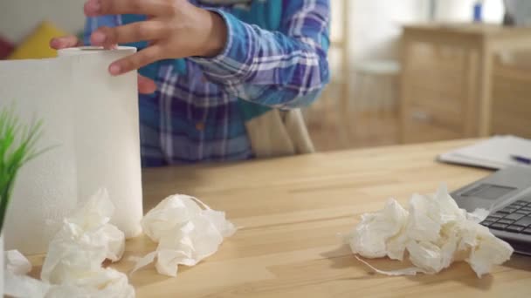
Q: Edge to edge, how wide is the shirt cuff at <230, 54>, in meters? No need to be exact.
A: 0.1 metres.
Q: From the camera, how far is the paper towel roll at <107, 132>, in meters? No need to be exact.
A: 1.4 metres.
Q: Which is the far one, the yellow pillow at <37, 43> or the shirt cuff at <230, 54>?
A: The yellow pillow.
